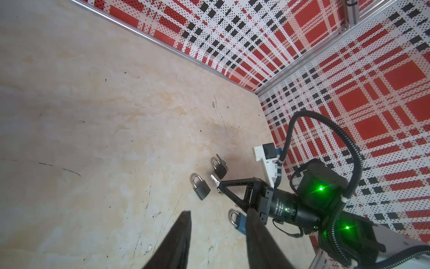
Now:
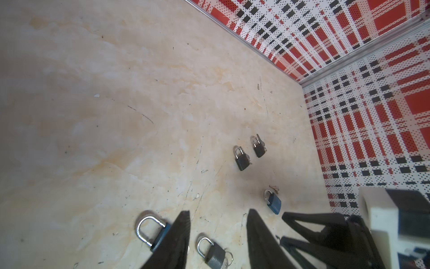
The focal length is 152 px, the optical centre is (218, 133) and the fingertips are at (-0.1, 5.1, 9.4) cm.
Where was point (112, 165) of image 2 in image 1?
[15, 250]
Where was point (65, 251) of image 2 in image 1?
out of view
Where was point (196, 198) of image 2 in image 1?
[148, 251]
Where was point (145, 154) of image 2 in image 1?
[70, 218]
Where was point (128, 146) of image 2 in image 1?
[42, 216]
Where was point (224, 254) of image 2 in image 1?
out of view
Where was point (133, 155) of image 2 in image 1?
[51, 226]
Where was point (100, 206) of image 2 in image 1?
out of view
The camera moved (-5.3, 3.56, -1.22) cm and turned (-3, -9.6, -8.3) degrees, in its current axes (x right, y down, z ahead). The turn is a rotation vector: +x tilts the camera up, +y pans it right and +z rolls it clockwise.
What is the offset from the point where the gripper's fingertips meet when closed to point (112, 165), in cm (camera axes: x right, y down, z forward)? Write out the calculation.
In image 1: (15, 250)
Lens distortion: small
Corrected for the turn = (15, 250) rotated by (3, 9.6, 8.3) degrees = (67, 197)
Shift in x = 67 - 112 = -45 px
Pixels from centre = 67 - 218 = -151 px
Depth = (focal length × move right - pixels from centre × move ahead) / shift = (152 × (-5.3) - (-151) × (-1.22)) / (-45) = (-805.6 - 184.22) / (-45) = -989.82 / (-45) = 22.0 cm
Right of the camera ≈ -15.3 cm
Down from the camera ≈ 4.4 cm
From the fingertips = (right, down, depth) - fingertips = (-15.3, 4.4, 22.0) - (-0.1, 5.1, 9.4) = (-15.2, -0.7, 12.6) cm
If I closed now, would that point be between the fingertips? no
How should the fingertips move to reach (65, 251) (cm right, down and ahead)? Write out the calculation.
In image 1: out of view, so can't triangulate
Depth by eye ≈ 17.0 cm
Right of the camera ≈ -17.1 cm
Down from the camera ≈ 12.4 cm
From the fingertips = (right, down, depth) - fingertips = (-17.1, 12.4, 17.0) - (-0.1, 5.1, 9.4) = (-17.0, 7.3, 7.6) cm
If I closed now, would that point be between the fingertips? no
